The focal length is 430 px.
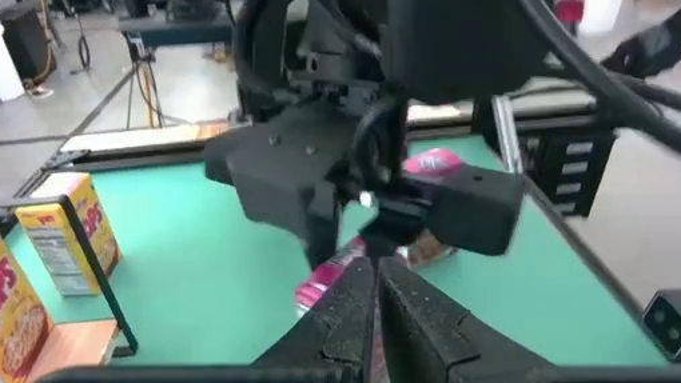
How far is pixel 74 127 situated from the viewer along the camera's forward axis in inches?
120.62

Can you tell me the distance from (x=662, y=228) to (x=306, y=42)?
2.126 metres

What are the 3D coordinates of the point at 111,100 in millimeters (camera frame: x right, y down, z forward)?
(-1839, -727, 3445)

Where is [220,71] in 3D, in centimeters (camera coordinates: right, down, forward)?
(-105.3, -105.4, 380.4)

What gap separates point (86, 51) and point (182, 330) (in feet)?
16.448

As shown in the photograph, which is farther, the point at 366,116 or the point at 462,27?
the point at 366,116

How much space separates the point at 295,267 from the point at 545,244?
29.7 centimetres

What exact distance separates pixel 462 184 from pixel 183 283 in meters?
0.387

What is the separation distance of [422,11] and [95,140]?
82.5cm

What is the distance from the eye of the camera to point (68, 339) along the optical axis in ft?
1.226

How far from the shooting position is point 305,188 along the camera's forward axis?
0.169 m

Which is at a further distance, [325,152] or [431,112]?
[431,112]

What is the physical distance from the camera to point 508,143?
2.200 feet

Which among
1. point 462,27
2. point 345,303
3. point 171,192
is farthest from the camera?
point 171,192

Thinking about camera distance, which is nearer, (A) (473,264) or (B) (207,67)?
(A) (473,264)

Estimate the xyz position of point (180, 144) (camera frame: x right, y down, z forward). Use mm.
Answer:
(-281, -82, 758)

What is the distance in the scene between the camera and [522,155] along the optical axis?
2.490 feet

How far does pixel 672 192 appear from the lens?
2.020m

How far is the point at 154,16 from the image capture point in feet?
3.538

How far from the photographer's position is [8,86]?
11.734 feet

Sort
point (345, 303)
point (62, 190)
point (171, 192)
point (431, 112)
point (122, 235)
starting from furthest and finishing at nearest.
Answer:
point (431, 112), point (171, 192), point (122, 235), point (62, 190), point (345, 303)

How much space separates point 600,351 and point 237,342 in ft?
1.108

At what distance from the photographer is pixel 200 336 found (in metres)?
0.425
